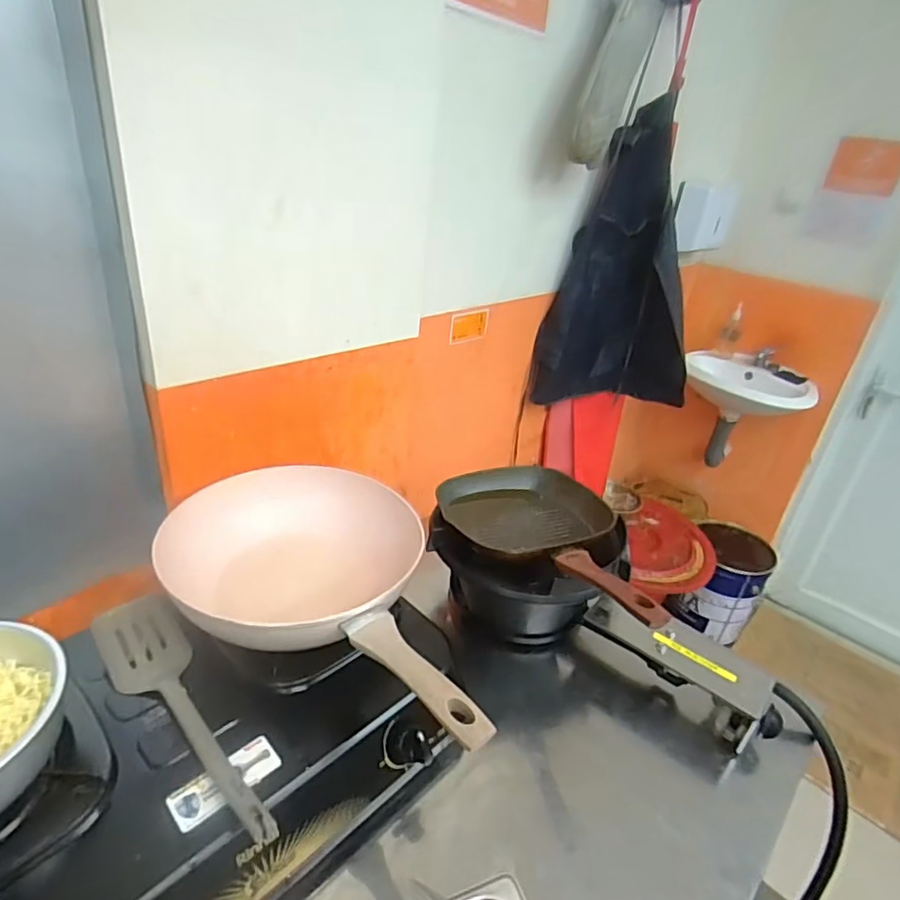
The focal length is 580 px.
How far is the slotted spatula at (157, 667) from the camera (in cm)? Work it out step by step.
Opposite edges: (135, 600), (256, 845)
Physical size: about 27.6 cm
Size in pixels = sqrt((256 - 135)^2 + (845 - 600)^2) = 273 px
Distance from the camera = focal length * physical size / size in pixels = 580 * 27.6 / 273 = 58.6 cm
